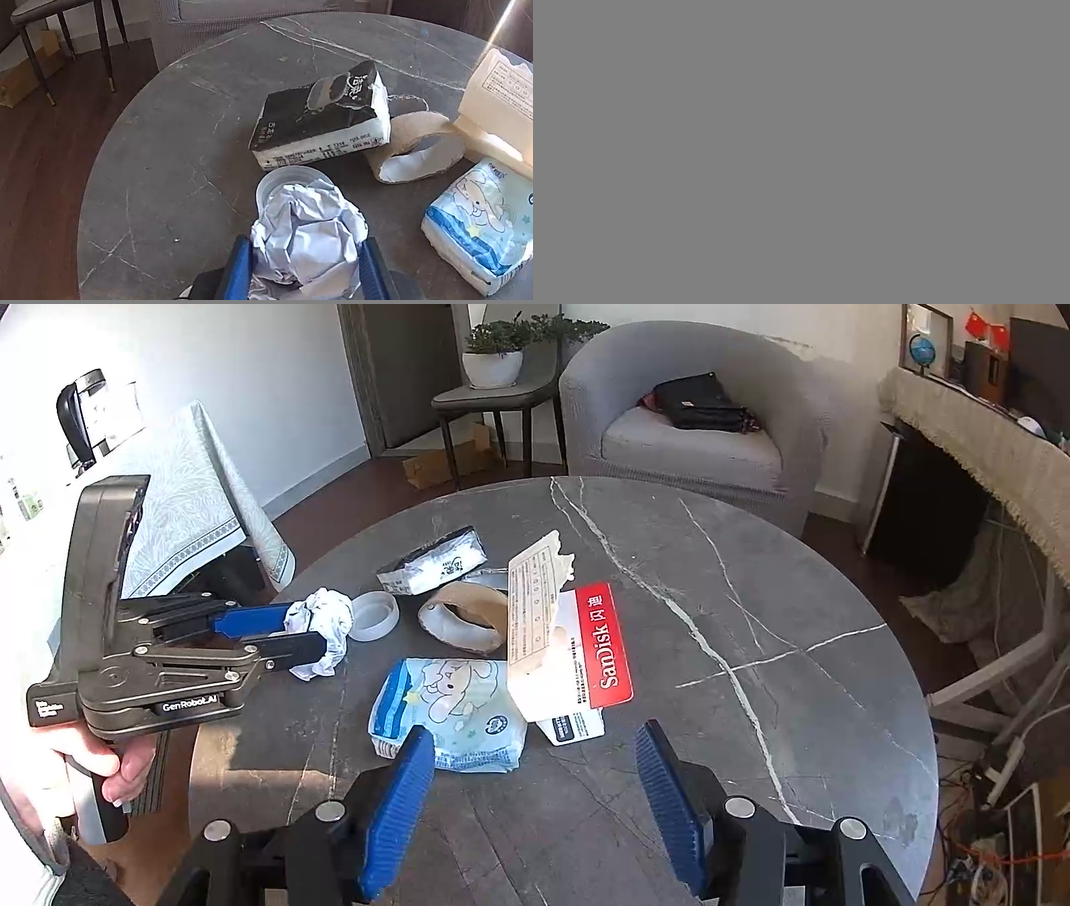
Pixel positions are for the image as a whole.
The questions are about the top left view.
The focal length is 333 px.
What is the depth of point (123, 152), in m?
0.19
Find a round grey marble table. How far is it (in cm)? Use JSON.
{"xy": [177, 149], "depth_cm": 19.9}
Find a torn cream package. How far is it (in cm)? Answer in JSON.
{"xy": [519, 122], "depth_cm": 15.6}
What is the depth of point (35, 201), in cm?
74.9
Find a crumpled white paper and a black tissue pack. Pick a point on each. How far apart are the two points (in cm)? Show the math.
Crumpled white paper: pixel (308, 236), depth ~ 11.3 cm
Black tissue pack: pixel (319, 122), depth ~ 16.6 cm
Gap in the image plane ~ 4.6 cm
Depth gap = 16.6 - 11.3 = 5.3 cm
Straight-line distance = sqrt(gap in the image plane**2 + depth gap**2) = sqrt(4.6**2 + 5.3**2) = 7.0 cm
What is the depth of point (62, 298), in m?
0.57
